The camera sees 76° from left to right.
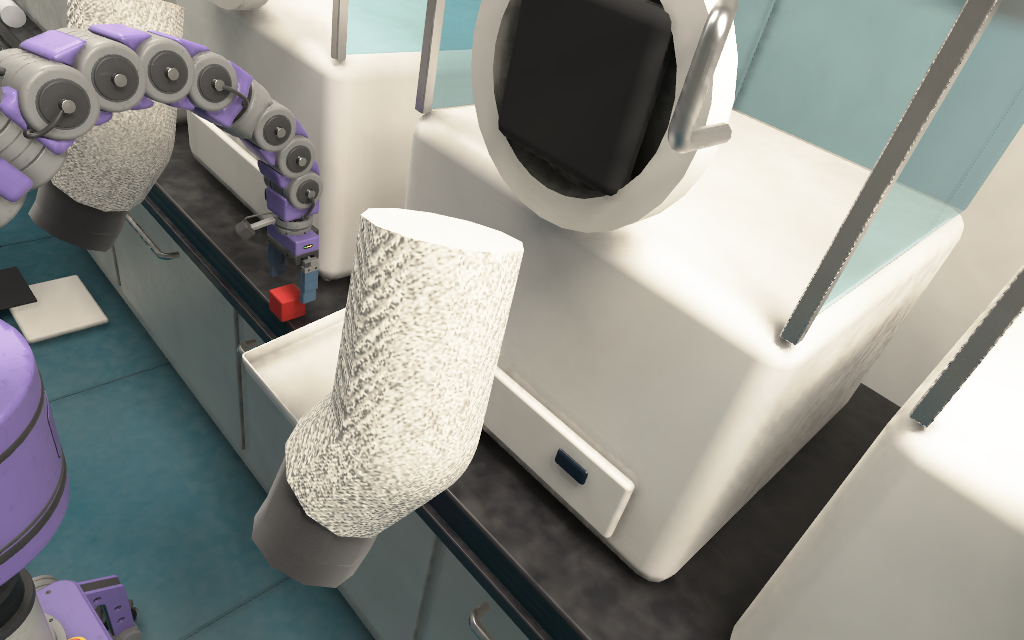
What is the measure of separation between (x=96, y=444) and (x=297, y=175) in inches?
58.50

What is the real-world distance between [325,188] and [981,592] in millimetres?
1156

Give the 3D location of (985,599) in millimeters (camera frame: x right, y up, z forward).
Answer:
(447, -264, 622)

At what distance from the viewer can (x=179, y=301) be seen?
2.044 metres

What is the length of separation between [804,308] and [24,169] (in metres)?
0.880

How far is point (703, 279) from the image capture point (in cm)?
76.7

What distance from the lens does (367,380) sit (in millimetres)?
684

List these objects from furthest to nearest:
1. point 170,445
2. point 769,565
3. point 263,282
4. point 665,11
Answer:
1. point 170,445
2. point 263,282
3. point 769,565
4. point 665,11

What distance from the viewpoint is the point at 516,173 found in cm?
83.3

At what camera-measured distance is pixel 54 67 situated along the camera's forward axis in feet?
2.424

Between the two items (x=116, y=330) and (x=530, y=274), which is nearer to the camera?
(x=530, y=274)

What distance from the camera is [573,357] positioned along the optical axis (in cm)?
92.0

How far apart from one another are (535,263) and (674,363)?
24.2 cm

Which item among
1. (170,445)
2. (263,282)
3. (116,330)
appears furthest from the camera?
(116,330)

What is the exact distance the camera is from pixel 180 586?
69.37 inches

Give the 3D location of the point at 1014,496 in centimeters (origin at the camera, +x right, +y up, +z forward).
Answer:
(44.8, -15.7, 58.7)

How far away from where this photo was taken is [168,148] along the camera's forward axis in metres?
1.237

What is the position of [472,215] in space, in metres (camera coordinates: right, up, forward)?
(-0.059, 0.156, 0.983)

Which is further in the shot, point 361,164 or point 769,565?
point 361,164

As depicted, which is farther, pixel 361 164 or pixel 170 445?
pixel 170 445

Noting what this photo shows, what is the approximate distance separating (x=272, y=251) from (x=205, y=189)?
1.678 feet

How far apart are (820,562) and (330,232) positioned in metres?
1.031

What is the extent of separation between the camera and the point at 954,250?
7.276ft
